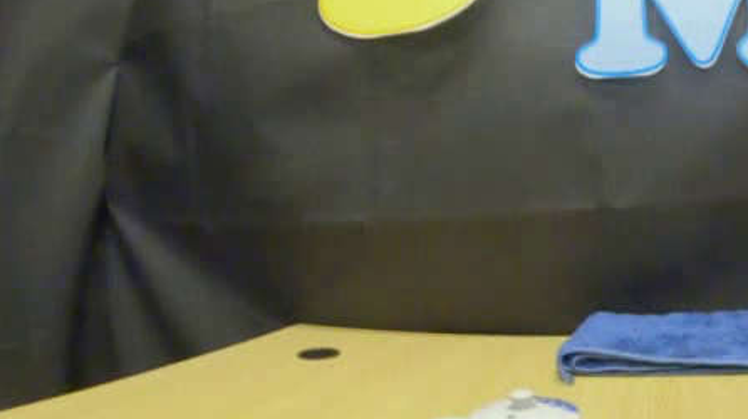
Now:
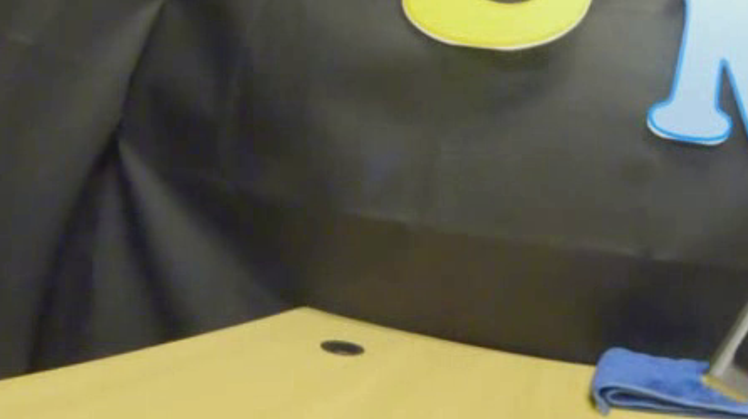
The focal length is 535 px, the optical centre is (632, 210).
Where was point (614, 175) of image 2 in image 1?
[554, 128]
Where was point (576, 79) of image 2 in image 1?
[498, 43]
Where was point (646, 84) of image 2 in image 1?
[569, 30]
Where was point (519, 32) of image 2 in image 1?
[431, 9]
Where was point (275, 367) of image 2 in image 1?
[249, 379]
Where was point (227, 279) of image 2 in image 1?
[226, 310]
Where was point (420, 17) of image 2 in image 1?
[336, 21]
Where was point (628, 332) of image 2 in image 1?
[616, 294]
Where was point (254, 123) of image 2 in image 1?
[214, 156]
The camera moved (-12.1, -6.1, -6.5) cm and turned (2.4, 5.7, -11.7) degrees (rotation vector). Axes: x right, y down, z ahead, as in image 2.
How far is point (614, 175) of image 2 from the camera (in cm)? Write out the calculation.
Match in image 1: (554, 128)
Lens distortion: too large to triangulate
Estimated depth ≈ 75.0 cm
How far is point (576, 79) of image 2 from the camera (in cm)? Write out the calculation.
Match in image 1: (498, 43)
Lens distortion: too large to triangulate
Estimated depth ≈ 75.3 cm
